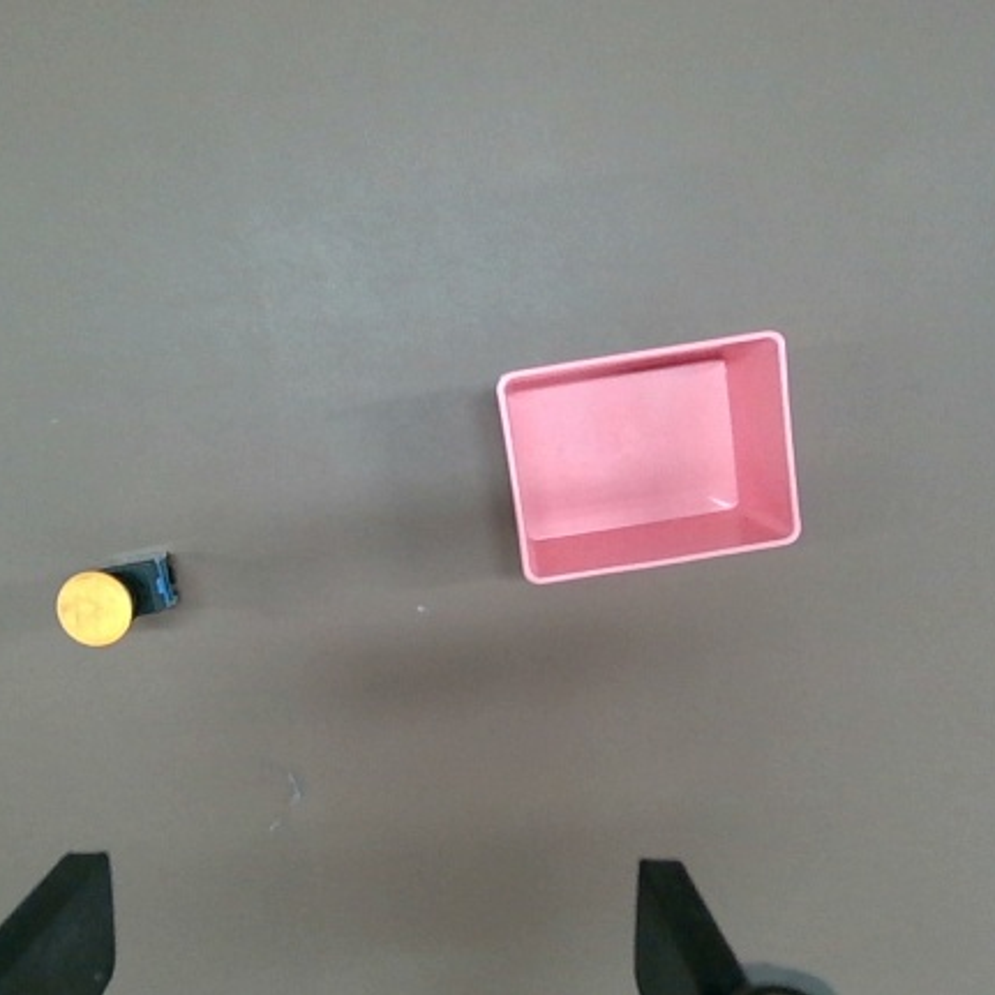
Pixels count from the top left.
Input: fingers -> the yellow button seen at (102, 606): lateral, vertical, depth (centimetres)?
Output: 15.8 left, 0.2 up, 29.2 forward
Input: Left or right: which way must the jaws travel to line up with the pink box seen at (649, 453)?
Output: right
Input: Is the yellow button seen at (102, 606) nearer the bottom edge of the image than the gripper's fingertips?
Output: no
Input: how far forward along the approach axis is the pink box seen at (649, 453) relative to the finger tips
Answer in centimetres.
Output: 36.2
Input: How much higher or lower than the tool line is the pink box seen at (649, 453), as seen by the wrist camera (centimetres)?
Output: 7.8 up
